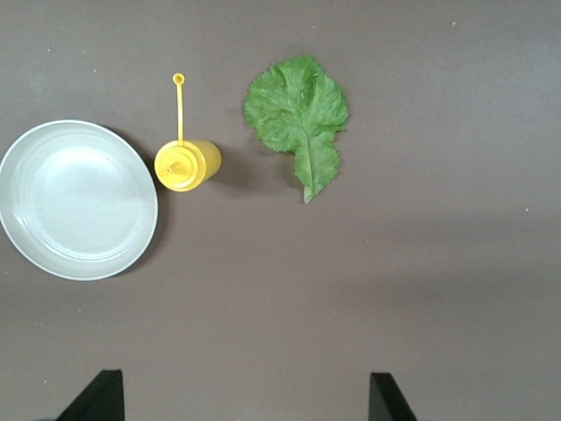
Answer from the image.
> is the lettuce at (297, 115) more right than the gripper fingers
Yes
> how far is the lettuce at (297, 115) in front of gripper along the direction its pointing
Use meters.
Roughly 0.360 m
